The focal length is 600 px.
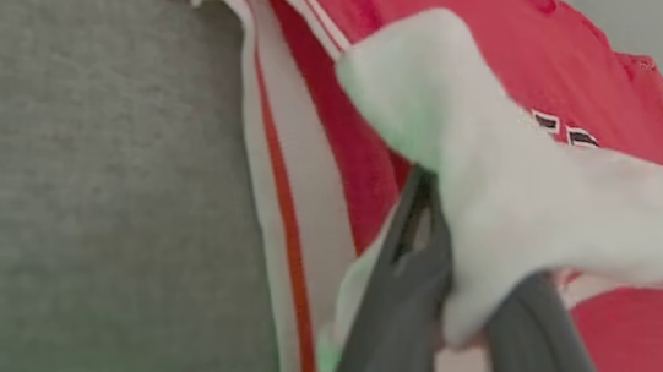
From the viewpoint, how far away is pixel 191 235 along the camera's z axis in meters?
0.122

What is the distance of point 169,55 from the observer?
0.129 metres

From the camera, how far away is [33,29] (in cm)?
11.3

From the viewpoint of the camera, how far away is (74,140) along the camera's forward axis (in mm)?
113

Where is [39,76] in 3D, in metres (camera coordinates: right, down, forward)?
(-0.049, -0.019, 0.112)

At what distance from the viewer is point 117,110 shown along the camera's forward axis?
0.119 m

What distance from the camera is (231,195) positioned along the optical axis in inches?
5.11

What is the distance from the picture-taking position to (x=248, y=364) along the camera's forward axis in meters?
0.123

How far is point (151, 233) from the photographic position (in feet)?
0.385

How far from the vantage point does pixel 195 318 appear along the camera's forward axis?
0.118 m
